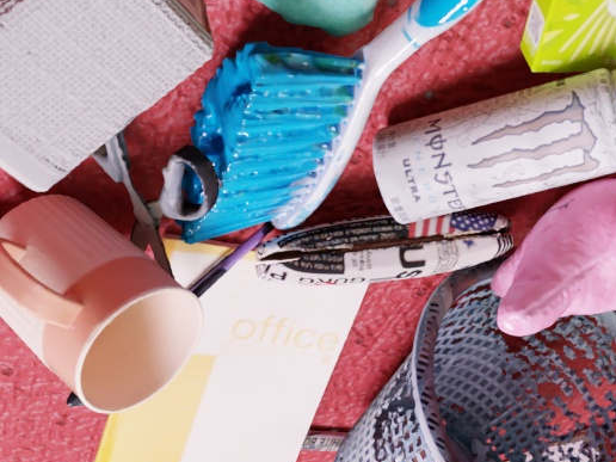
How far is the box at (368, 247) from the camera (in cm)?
68.0
